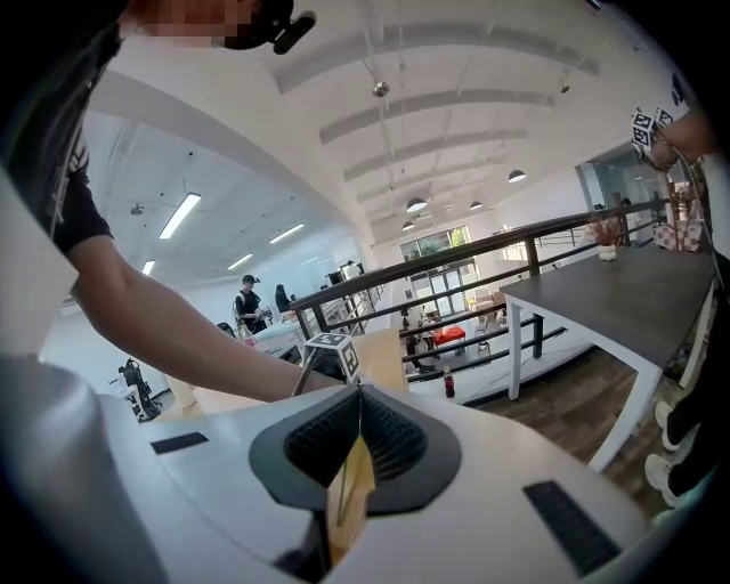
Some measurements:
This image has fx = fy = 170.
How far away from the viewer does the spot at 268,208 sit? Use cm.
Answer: 413 centimeters
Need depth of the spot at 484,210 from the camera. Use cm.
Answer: 585 centimeters
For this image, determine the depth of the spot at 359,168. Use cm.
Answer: 377 centimeters
